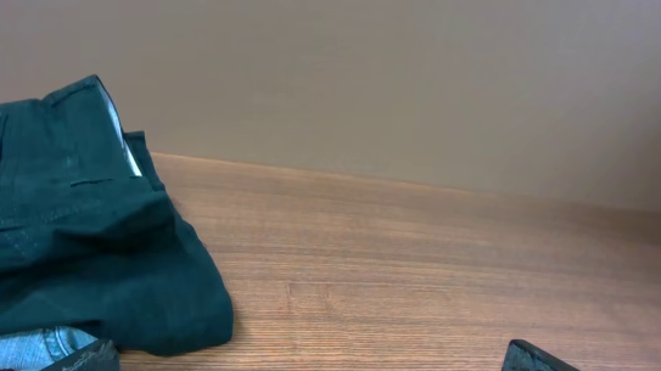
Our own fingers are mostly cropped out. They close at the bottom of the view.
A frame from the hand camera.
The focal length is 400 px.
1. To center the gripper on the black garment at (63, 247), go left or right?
left
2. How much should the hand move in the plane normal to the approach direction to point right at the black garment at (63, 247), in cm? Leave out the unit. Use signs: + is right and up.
[-15.8, -5.3]
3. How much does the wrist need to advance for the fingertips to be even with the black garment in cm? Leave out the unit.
14.4
